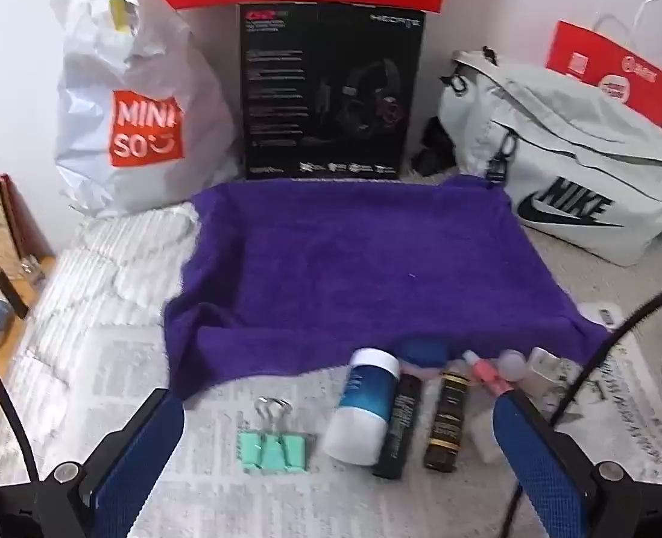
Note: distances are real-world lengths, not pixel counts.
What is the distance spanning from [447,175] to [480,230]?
142mm

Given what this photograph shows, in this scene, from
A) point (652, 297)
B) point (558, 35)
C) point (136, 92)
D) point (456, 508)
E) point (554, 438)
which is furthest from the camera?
point (558, 35)

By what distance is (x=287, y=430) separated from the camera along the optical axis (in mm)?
239

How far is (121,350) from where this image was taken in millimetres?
274

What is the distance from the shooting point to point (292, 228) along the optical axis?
15.52 inches

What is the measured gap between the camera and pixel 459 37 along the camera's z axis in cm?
43.3

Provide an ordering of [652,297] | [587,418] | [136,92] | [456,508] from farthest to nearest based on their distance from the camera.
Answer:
[652,297] > [136,92] > [587,418] > [456,508]

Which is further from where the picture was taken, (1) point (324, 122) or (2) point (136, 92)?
(1) point (324, 122)

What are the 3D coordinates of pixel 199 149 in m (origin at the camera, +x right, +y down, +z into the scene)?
(-0.148, -0.135, 0.385)

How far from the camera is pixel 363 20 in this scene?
33.9cm

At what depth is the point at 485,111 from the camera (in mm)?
374

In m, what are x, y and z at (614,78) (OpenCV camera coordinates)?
(0.407, -0.286, 0.366)

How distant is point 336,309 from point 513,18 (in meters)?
0.49

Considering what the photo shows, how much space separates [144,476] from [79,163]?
417 millimetres

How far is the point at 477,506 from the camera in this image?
19.5 centimetres

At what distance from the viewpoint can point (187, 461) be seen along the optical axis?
0.705 ft

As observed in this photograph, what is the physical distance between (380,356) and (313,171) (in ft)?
0.98

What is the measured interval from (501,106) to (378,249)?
0.22 metres

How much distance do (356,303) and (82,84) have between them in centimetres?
36.7

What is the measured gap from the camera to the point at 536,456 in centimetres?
7.4

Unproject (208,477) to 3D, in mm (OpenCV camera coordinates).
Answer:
(-82, 137, 208)

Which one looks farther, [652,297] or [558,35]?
[558,35]

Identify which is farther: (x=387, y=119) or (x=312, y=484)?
(x=387, y=119)
